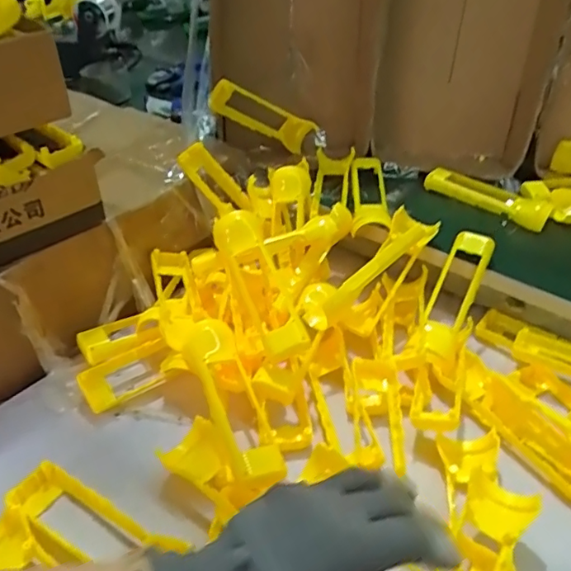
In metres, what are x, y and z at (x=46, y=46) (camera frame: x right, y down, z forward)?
(-0.196, -0.196, 0.439)

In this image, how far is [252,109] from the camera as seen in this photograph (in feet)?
2.452

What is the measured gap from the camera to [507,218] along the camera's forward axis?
0.680 metres

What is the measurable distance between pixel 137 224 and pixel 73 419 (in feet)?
0.744

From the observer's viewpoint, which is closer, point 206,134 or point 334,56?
point 206,134

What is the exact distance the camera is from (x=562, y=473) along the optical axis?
0.462m

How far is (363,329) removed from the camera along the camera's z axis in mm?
586

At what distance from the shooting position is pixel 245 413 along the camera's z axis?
0.516 metres

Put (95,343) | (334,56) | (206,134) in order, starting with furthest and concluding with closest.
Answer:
(334,56), (206,134), (95,343)

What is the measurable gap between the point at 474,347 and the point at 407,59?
0.431 meters

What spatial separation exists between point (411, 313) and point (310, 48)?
526mm

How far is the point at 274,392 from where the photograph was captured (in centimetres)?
49.1

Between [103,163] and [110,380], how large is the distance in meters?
0.296

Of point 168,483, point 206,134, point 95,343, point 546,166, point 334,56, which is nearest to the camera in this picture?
point 168,483

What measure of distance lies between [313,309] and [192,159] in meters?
0.231

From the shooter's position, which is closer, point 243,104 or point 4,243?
point 4,243

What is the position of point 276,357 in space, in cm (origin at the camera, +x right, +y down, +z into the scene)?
(-0.9, 6.5, 48.5)

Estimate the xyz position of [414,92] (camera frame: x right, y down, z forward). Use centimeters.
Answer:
(19.2, -28.7, 79.6)

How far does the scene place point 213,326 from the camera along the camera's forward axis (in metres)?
0.513

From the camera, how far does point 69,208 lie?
524 millimetres

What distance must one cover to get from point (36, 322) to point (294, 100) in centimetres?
61.7

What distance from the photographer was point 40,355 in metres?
0.533

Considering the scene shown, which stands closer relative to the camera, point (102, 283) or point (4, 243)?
point (4, 243)
